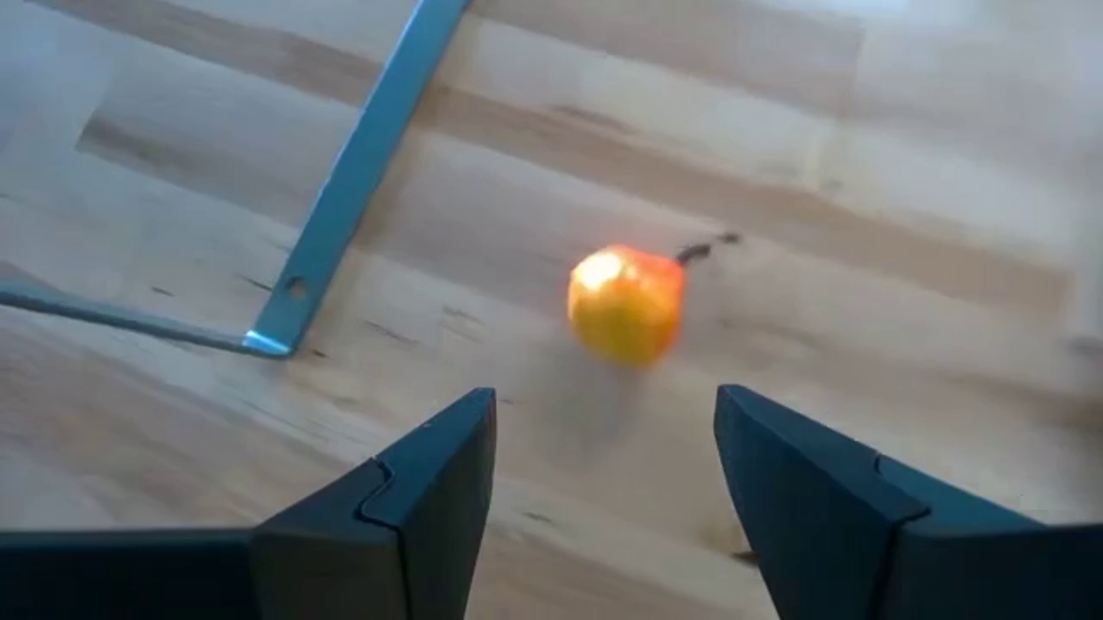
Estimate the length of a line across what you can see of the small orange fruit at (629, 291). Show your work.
True size ≈ 2.8 cm
Opposite edges: (573, 270), (681, 310)
Size in the image = √((681 − 573)² + (310 − 270)²) = 115 px
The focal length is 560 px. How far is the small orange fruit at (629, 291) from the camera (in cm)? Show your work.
Distance = focal length × true size ÷ size in the image = 560 × 2.8 ÷ 115 = 13.6 cm
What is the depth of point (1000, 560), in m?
0.05
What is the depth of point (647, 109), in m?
0.17
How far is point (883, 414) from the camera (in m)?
0.15
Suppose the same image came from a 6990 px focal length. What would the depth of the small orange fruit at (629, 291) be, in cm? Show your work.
Distance = focal length × true size ÷ size in the image = 6990 × 2.8 ÷ 115 = 170.2 cm
